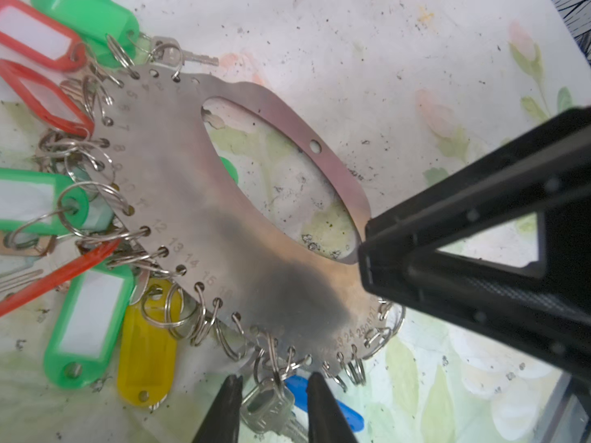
(1) If the tags @ (39, 291) and the yellow tag @ (147, 351) were packed into a tray keeping their left-to-right order from the photo, which end would the yellow tag @ (147, 351) go in, left or right? Answer in JSON.
Solution: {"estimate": "right"}
(2) In the horizontal range covered by the yellow tag @ (147, 351) and the tags @ (39, 291), is the tags @ (39, 291) at the right or left end? Answer in JSON.
Solution: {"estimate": "left"}
(3) Were the photo printed and hung upside down on a wall, which of the tags @ (39, 291) or the silver key @ (265, 406) would be seen nearer the ceiling? Answer in JSON.
Solution: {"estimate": "the silver key"}
